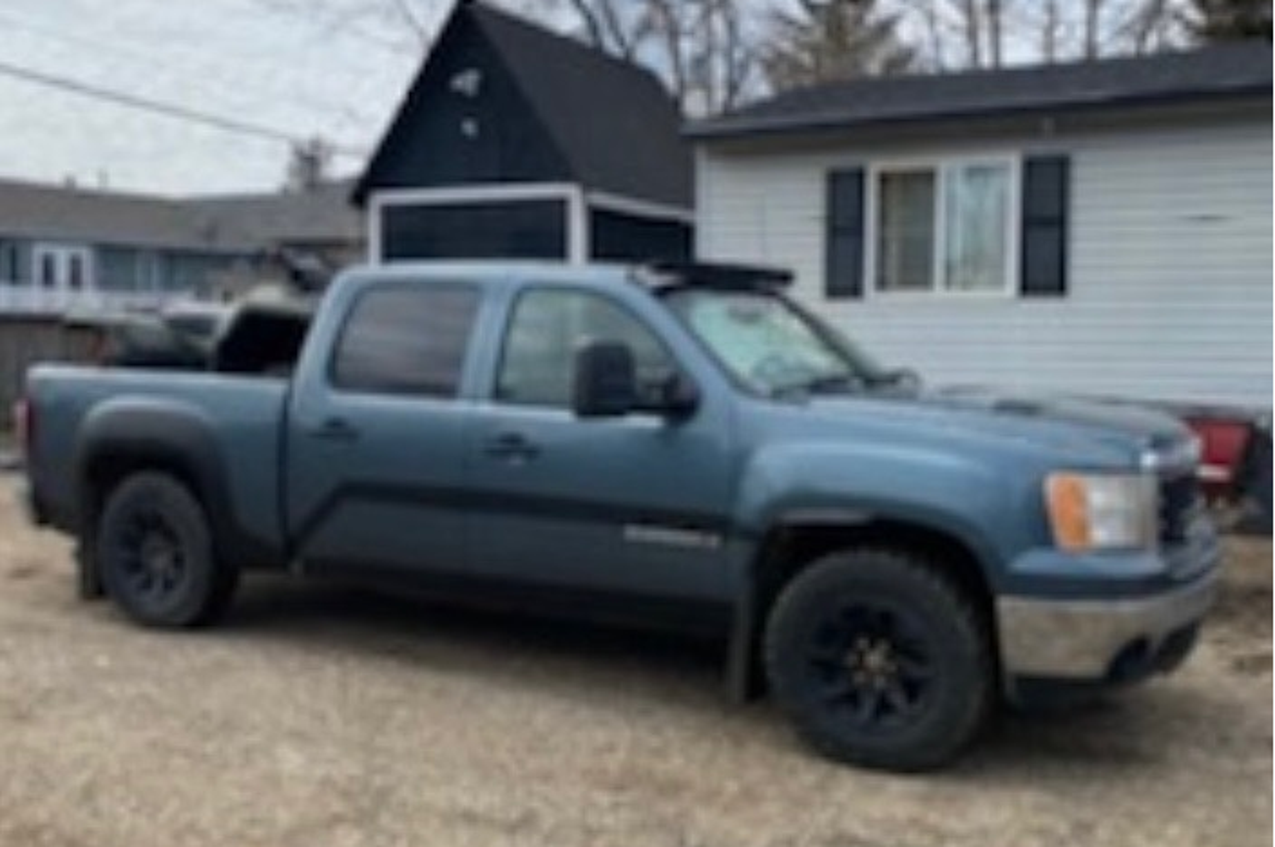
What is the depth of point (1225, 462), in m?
5.316
